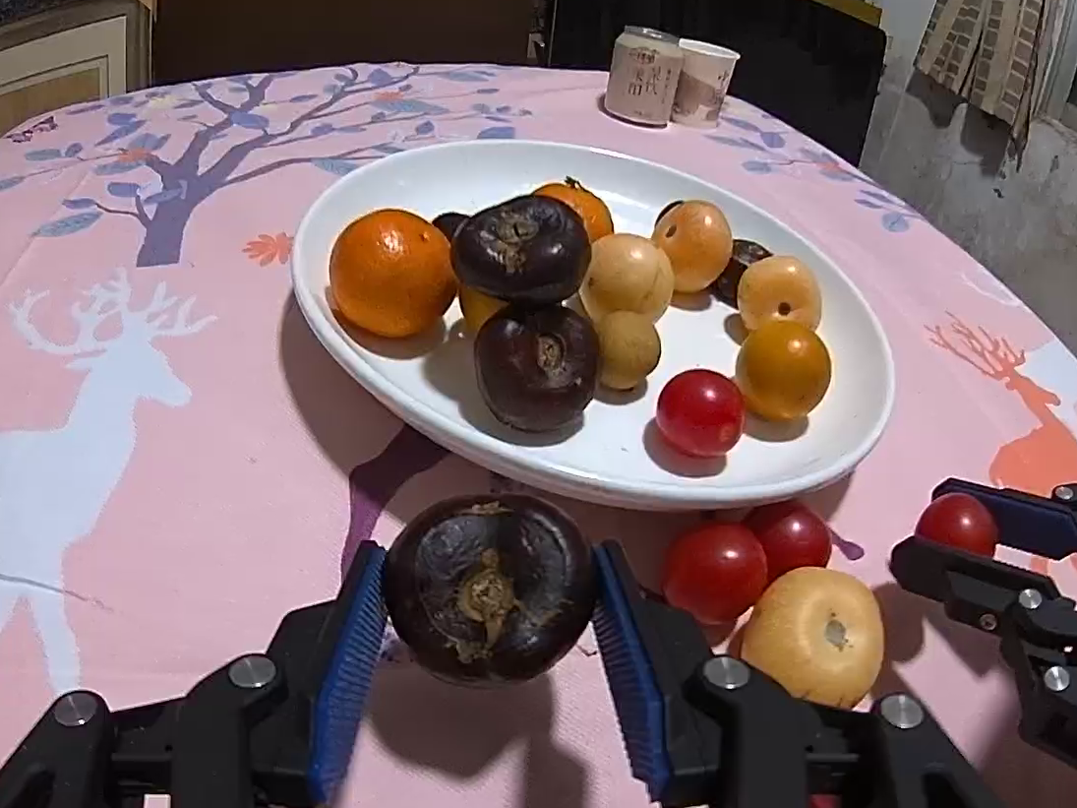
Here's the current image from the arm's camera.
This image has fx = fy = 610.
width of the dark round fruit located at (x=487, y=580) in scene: 3.9 centimeters.
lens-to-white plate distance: 29.6 centimeters.
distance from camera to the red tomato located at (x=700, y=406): 18.2 centimeters.
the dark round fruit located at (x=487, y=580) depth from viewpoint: 10.7 centimeters.
